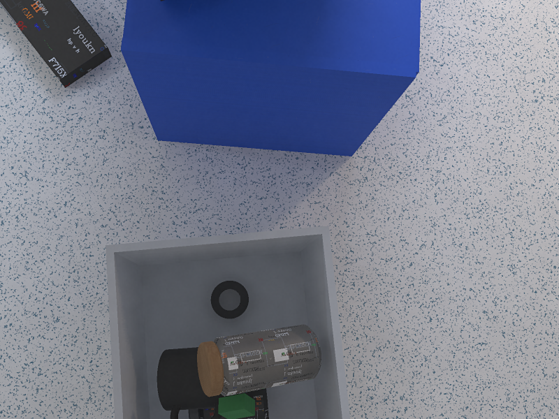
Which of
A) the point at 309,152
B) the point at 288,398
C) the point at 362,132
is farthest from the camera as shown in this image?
the point at 309,152

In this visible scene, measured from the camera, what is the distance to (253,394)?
809mm

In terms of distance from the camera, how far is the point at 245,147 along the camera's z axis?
0.951 meters

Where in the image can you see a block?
[236, 406]

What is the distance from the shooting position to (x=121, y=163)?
0.931 m

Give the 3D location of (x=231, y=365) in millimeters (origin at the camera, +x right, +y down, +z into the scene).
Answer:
(-53, 174, 672)

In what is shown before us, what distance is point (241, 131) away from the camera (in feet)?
2.847

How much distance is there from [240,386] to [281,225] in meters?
0.314

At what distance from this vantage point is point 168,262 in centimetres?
88.8

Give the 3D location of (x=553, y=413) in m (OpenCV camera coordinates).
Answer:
(0.418, 0.313, 0.924)

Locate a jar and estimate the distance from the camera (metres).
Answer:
(258, 360), 0.684 metres

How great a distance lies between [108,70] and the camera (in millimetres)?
953

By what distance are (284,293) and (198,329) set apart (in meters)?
0.139

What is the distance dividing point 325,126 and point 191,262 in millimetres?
289

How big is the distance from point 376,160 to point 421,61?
189 mm

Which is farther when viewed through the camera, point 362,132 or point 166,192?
point 166,192

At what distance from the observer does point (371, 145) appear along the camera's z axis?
970 mm

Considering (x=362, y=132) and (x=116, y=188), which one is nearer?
(x=362, y=132)

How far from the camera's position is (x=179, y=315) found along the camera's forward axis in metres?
0.898
